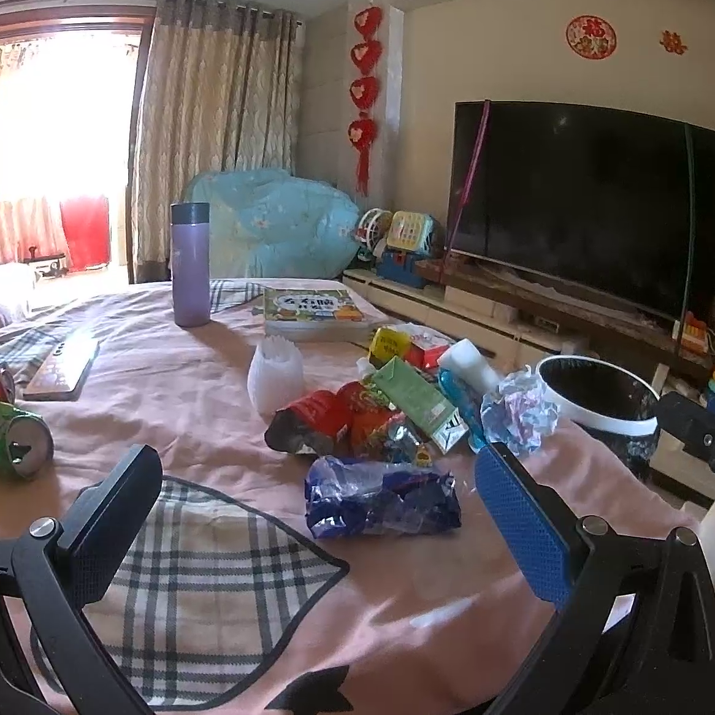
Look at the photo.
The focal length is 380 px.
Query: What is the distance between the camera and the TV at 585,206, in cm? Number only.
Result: 112.2
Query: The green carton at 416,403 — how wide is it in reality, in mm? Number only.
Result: 39
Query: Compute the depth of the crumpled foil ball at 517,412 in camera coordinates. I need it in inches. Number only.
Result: 13.0
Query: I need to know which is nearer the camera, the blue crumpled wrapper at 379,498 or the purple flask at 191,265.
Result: blue crumpled wrapper
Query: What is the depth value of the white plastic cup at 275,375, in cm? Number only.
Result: 38.7
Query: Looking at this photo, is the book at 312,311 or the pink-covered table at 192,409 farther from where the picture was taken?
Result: book
